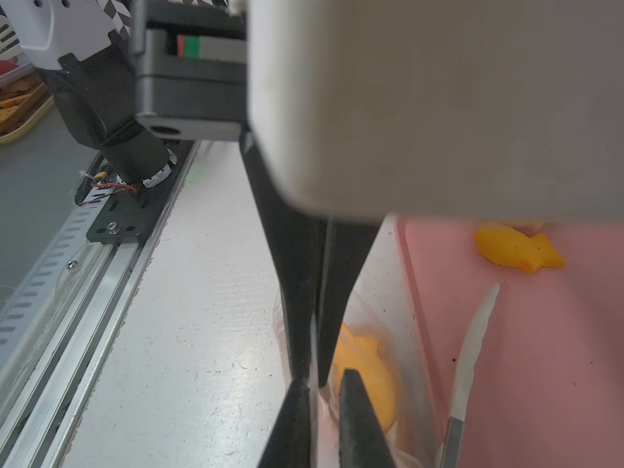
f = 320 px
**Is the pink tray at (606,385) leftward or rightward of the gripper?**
Right.

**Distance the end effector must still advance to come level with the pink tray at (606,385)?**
6.8 cm.

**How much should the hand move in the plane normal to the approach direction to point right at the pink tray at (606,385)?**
Right by 18.2 cm and down by 9.0 cm.

